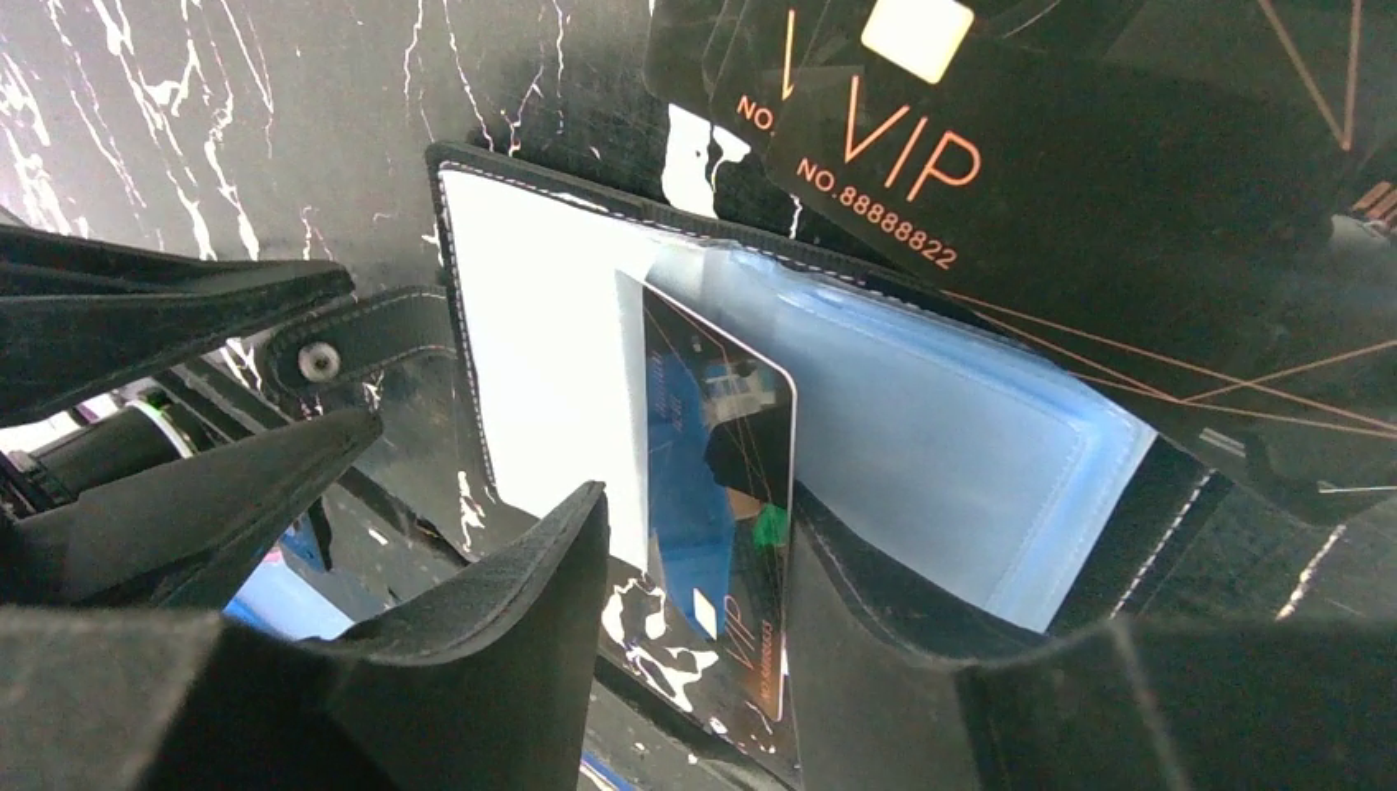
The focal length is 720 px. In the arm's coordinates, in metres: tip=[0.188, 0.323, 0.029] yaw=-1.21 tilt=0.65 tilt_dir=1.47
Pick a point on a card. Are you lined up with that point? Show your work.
Card: at (720, 396)
Where the gripper would land if lowered straight down: (695, 489)
Gap right in the image ≈ 0.006 m
Gap up in the image ≈ 0.025 m
Image right, in the arm's axes = (cos(yaw), sin(yaw)) = (cos(-1.21), sin(-1.21)) = (0.353, -0.936)
Image up, in the arm's axes = (-sin(yaw), cos(yaw)) = (0.936, 0.353)
Move = gap right * image right + gap up * image up = 0.006 * (0.353, -0.936) + 0.025 * (0.936, 0.353) = (0.026, 0.003) m
Goal = tip + move = (0.188, 0.323) + (0.026, 0.003) = (0.214, 0.326) m
Distance to move = sqrt(0.026^2 + 0.003^2) = 0.026 m
Lined up (within 0.02 m)? 0.026 >= 0.02, so no
